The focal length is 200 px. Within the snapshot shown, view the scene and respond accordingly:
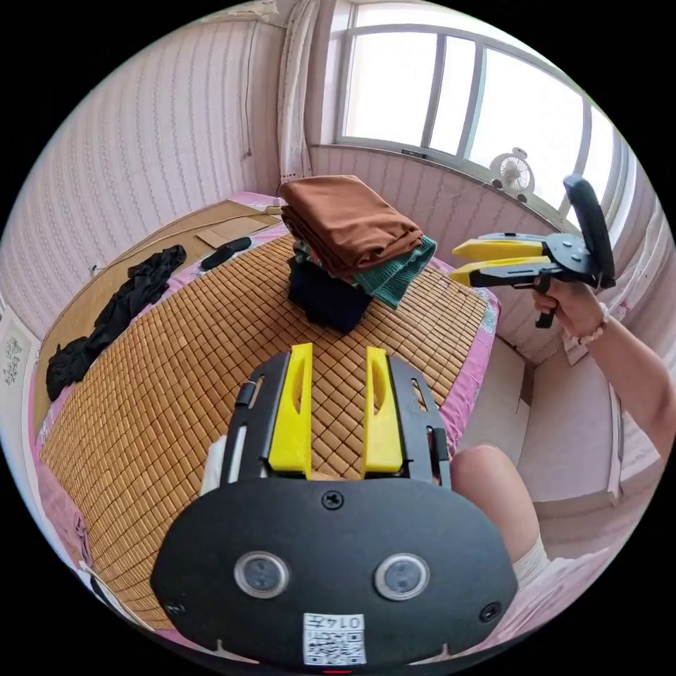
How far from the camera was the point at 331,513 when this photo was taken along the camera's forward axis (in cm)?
4.2

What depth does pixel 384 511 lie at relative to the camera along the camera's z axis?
43 millimetres

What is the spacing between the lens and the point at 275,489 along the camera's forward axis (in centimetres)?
4.7

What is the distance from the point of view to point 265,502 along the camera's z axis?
0.043 metres

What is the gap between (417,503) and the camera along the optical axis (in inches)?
1.74

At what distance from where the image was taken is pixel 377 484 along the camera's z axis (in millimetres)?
50
